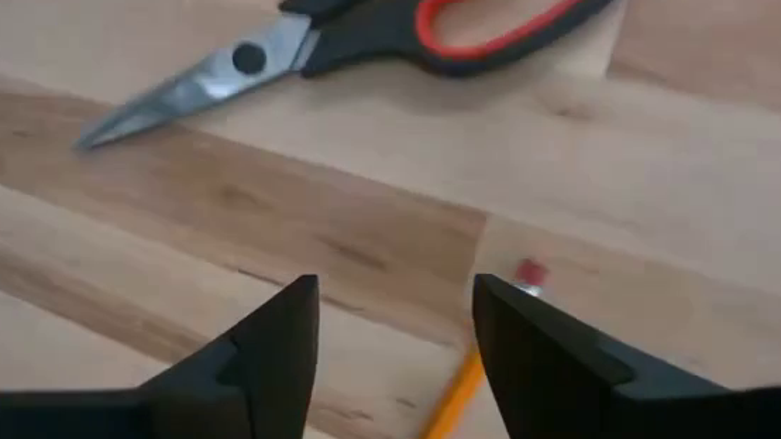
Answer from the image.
Q1. If a tool must reach the scissors seen at (333, 30) from the side not facing the small red eraser seen at (530, 274), is that right or left, from the camera's view?
A1. left

Q2. If the small red eraser seen at (530, 274) and the scissors seen at (333, 30) were both pushed leftward across the camera's view, which of the small red eraser seen at (530, 274) or the scissors seen at (333, 30) would be in the lead?
A2. the scissors

